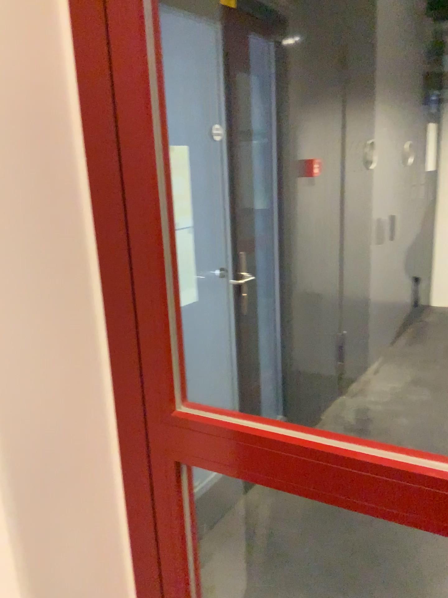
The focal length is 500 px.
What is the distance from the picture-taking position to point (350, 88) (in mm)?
3025

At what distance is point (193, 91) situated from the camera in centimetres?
138

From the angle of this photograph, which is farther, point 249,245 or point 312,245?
point 312,245

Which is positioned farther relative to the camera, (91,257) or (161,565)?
(161,565)

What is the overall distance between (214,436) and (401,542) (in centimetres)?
158

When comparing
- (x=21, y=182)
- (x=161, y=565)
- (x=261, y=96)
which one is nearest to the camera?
(x=21, y=182)

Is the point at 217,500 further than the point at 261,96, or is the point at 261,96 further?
the point at 261,96

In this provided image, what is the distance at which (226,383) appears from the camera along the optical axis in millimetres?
1670

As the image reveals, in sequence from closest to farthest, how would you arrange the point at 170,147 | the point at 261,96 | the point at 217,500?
the point at 170,147 < the point at 217,500 < the point at 261,96

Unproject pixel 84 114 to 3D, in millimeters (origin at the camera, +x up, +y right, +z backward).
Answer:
(288, -225, -803)

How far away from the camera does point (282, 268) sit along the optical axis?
2676mm

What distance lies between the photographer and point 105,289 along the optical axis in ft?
2.88

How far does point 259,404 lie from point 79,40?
206cm

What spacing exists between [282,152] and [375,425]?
1.65m

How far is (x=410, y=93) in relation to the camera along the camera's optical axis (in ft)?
11.8

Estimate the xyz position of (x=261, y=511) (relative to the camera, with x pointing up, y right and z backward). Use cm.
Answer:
(-79, 14, -180)

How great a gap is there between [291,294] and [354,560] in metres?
1.33

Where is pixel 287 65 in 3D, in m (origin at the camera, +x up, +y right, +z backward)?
(1.11, 0.31, -2.43)

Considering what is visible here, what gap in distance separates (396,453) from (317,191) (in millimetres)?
2056

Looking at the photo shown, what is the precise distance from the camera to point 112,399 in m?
0.93

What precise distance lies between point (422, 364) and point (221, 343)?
8.81ft

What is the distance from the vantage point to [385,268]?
362cm

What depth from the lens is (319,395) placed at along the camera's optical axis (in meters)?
2.91
